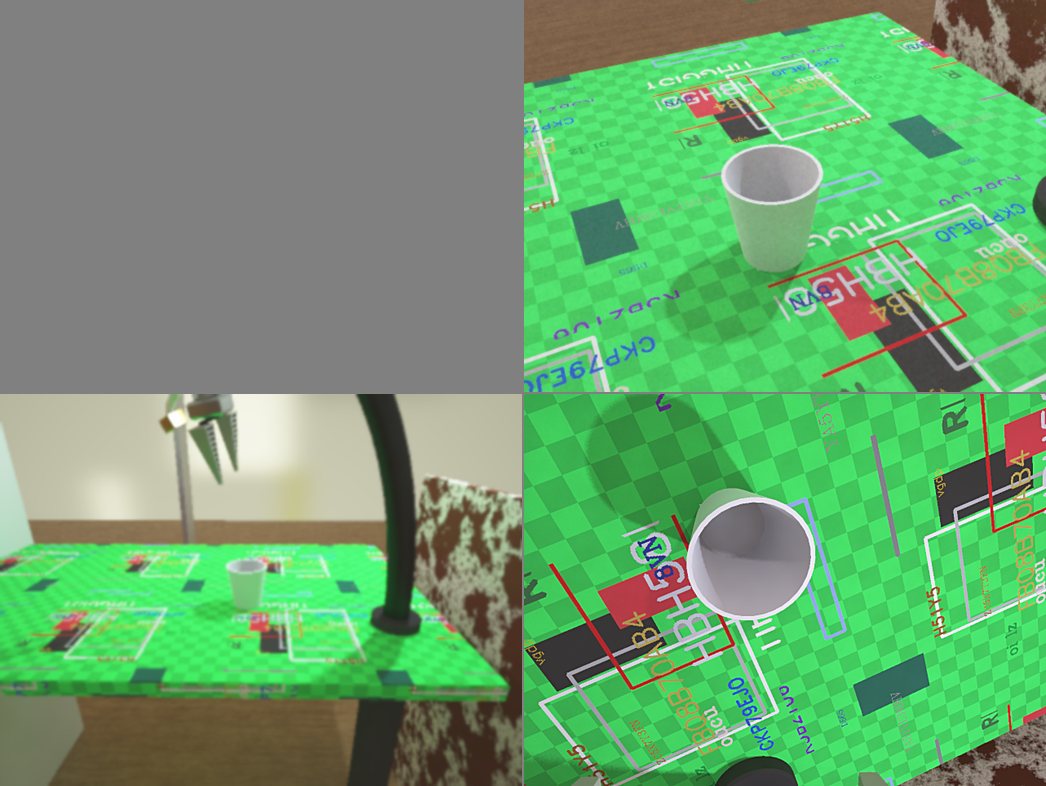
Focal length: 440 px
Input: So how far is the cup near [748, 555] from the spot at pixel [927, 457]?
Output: Straight line: 0.171 m.
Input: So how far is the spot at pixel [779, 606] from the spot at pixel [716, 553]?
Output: Straight line: 0.086 m.
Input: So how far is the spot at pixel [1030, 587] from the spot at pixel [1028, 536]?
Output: Straight line: 0.061 m.
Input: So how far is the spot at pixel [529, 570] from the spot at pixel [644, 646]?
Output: Straight line: 0.105 m.
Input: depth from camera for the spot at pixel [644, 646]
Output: Somewhere near 0.371 m.
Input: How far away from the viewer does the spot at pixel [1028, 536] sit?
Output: 0.431 m from the camera.
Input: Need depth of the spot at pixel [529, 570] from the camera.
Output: 0.321 m, roughly.
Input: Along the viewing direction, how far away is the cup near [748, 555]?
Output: Around 0.352 m.
